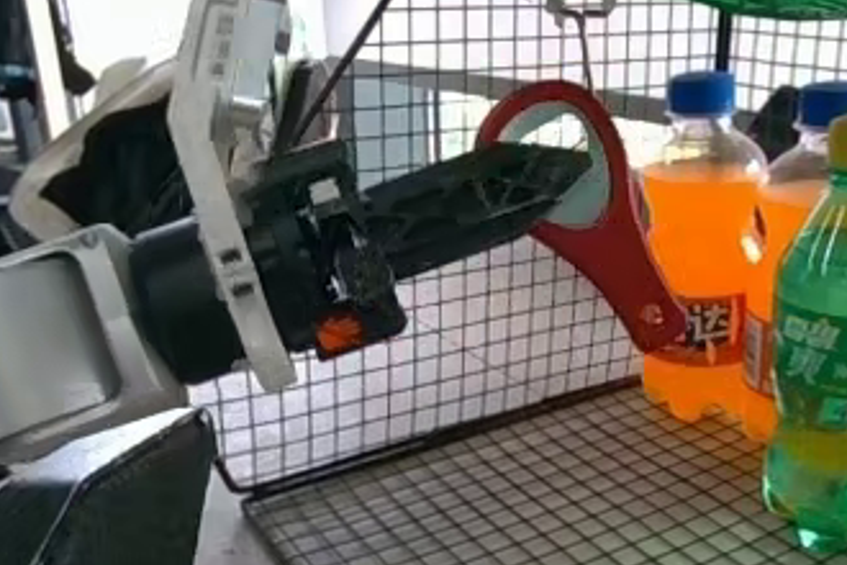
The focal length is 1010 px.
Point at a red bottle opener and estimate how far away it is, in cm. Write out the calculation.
Position in the image: (591, 229)
Endpoints: (548, 245), (637, 189)
Apparent size = √((637 − 548)² + (245 − 189)²) = 105 px
Physical size ≈ 3.4 cm
Distance from the camera = focal length × physical size ÷ apparent size = 1010 × 3.4 ÷ 105 = 32.7 cm
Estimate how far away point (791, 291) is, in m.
0.34
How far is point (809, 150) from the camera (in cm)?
41.1
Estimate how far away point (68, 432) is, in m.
0.28
